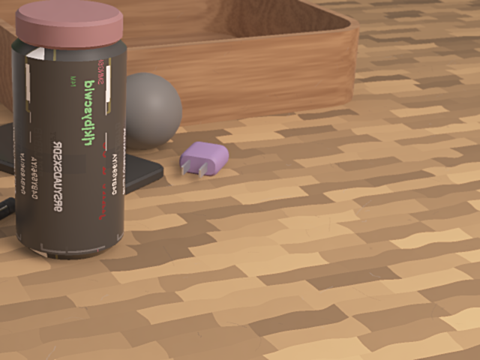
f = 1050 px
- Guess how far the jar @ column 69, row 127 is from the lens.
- 0.57 m.
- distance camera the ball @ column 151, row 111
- 0.75 m.
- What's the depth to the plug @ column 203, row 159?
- 0.73 m.
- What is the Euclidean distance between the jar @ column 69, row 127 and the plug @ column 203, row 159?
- 0.18 m.
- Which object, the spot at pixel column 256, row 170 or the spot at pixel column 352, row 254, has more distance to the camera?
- The spot at pixel column 256, row 170.
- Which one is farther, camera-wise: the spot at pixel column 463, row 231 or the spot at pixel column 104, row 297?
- The spot at pixel column 463, row 231.
